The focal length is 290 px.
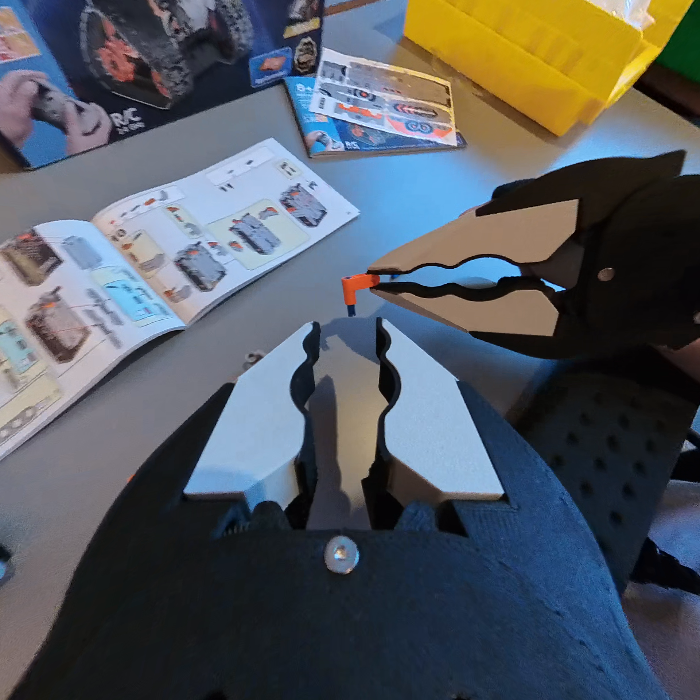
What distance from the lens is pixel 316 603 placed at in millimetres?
45

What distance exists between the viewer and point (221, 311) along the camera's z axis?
0.737 ft

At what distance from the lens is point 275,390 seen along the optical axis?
91 millimetres

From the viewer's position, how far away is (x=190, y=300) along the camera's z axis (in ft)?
0.70

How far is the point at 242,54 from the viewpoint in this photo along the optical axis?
28.6 centimetres

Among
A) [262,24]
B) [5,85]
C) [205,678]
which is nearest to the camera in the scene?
[205,678]

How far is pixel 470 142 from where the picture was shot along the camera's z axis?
34.7 centimetres

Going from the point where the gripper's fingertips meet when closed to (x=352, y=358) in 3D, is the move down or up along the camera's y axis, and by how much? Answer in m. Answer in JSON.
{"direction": "down", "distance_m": 0.021}

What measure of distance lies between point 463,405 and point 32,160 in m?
0.38

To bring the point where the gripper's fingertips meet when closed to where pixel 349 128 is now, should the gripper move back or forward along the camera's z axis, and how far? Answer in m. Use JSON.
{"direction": "forward", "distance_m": 0.167}

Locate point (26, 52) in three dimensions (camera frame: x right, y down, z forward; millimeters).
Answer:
(-219, -201, 199)

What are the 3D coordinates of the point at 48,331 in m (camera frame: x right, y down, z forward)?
(-0.193, -0.012, 0.188)

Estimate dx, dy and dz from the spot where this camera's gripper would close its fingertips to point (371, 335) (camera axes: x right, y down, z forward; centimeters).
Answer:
(1.8, 0.3, 8.2)

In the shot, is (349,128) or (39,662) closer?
(39,662)

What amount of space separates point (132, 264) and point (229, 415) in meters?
0.21

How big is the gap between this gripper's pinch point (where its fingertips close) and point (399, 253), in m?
0.05

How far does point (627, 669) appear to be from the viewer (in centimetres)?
4.1

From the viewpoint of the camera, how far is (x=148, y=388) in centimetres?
19.6

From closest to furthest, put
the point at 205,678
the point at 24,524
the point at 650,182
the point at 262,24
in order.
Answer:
the point at 205,678
the point at 650,182
the point at 24,524
the point at 262,24

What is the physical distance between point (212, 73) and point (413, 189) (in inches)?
8.72

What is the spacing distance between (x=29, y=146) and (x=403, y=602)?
38.1 cm

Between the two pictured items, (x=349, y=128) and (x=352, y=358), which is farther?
(x=349, y=128)

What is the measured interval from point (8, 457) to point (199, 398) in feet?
0.35

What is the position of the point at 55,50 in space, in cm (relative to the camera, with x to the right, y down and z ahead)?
(-20.7, -21.0, 20.6)

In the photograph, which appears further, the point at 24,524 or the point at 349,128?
the point at 349,128

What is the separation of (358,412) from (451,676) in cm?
17.2

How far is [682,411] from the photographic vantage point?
224 mm
